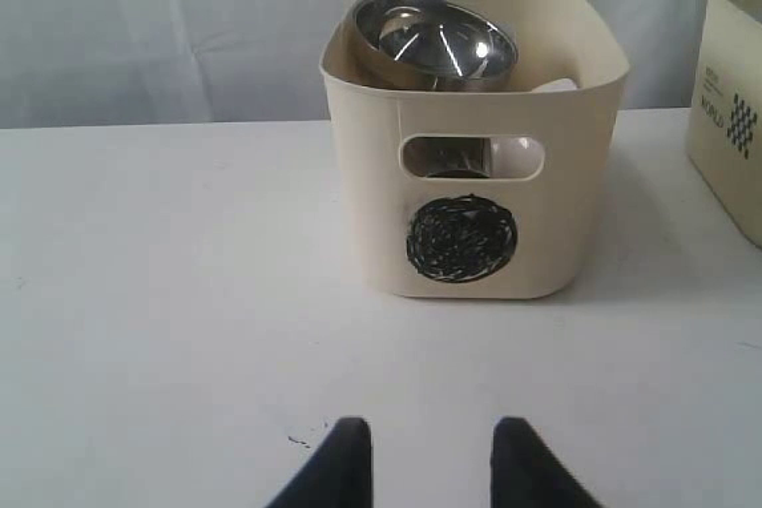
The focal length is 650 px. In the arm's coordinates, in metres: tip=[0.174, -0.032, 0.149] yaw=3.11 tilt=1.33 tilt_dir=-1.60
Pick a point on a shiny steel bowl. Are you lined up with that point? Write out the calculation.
Shiny steel bowl: at (432, 40)
Spot straight below the gripper: below the image
Offset right in the image ≈ 0.004 m
Offset up in the image ≈ 0.421 m
Image right, in the arm's axes = (cos(yaw), sin(yaw)) = (cos(3.11), sin(3.11)) = (-1.000, 0.032)
Image up, in the arm's axes = (-sin(yaw), cos(yaw)) = (-0.032, -1.000)
Move = offset right × image right + offset up × image up = 0.004 × (-1.000, 0.032) + 0.421 × (-0.032, -1.000) = (-0.017, -0.421) m
New position = tip + move = (0.174, -0.032) + (-0.017, -0.421) = (0.157, -0.453) m
Distance to move = √((-0.017)² + (-0.421)²) = 0.421 m
Lined up (within 0.02 m)? 0.421 ≥ 0.02, so no
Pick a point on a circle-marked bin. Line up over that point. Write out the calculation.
Circle-marked bin: at (466, 253)
Spot straight below the gripper: below the image
Offset right in the image ≈ 0.025 m
Offset up in the image ≈ 0.248 m
Image right, in the arm's axes = (cos(yaw), sin(yaw)) = (cos(3.11), sin(3.11)) = (-1.000, 0.032)
Image up, in the arm's axes = (-sin(yaw), cos(yaw)) = (-0.032, -1.000)
Move = offset right × image right + offset up × image up = 0.025 × (-1.000, 0.032) + 0.248 × (-0.032, -1.000) = (-0.033, -0.247) m
New position = tip + move = (0.174, -0.032) + (-0.033, -0.247) = (0.141, -0.279) m
Distance to move = √((-0.033)² + (-0.247)²) = 0.249 m
Already lined up (within 0.02 m)? 0.249 ≥ 0.02, so no
